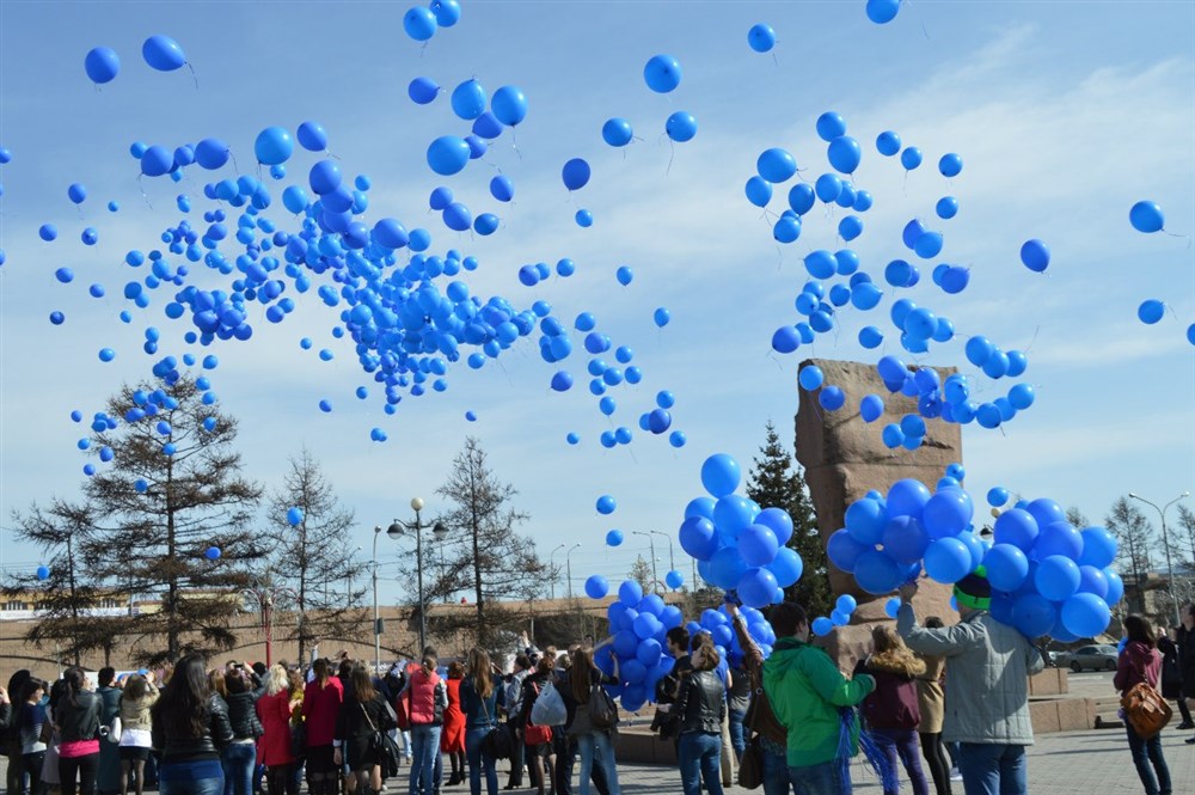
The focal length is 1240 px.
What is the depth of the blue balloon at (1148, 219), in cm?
1028.9
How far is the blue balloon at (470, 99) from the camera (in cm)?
968.8
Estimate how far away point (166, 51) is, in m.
9.234
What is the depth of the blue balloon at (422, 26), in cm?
914.1
